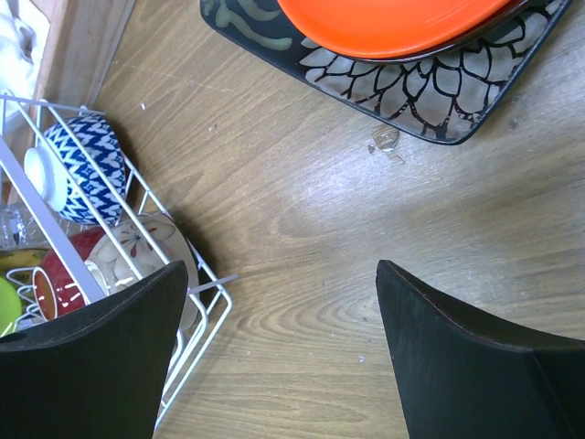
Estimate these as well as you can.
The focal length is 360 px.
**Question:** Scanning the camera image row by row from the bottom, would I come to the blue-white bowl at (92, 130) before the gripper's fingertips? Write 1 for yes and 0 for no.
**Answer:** 0.

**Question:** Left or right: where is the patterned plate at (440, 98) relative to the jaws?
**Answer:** Right!

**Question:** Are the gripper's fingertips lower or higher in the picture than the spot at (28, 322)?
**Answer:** The gripper's fingertips are higher in the picture.

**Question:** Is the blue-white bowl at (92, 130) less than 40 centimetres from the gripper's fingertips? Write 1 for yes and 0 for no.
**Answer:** 1

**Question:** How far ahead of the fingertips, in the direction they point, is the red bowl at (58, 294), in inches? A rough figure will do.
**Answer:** Roughly 3 inches.

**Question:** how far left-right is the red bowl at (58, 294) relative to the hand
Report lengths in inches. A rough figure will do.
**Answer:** Approximately 9 inches to the left.

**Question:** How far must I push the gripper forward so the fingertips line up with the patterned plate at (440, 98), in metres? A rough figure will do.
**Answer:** Roughly 0.06 metres.

